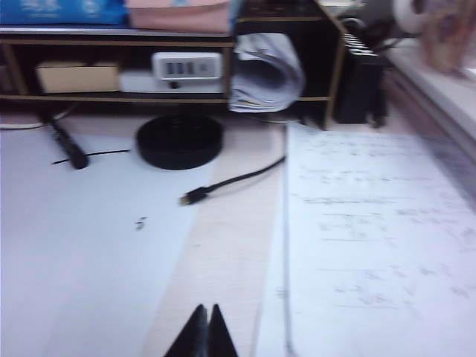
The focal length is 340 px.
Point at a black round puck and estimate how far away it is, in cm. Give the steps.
Location: (172, 141)
Edges: (137, 142), (222, 142)
Span in pixels = 222 - 137 = 85 px
Physical span ≈ 9.4 cm
Distance from the camera = focal length * physical span / span in pixels = 340 * 9.4 / 85 = 37.6 cm
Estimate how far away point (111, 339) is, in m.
0.21
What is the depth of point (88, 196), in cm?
32.5
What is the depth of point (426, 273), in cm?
25.5
